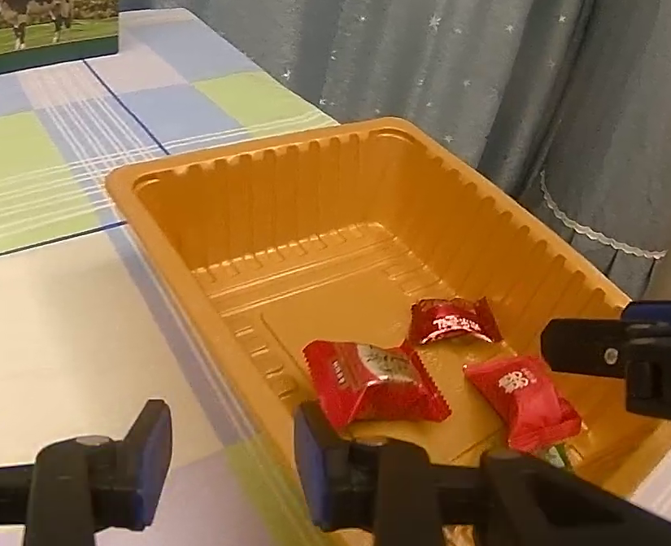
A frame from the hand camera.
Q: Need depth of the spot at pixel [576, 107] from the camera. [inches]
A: 49.2 inches from the camera.
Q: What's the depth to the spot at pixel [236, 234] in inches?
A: Roughly 14.0 inches from the viewpoint.
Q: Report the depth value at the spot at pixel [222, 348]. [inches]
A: Roughly 9.0 inches.
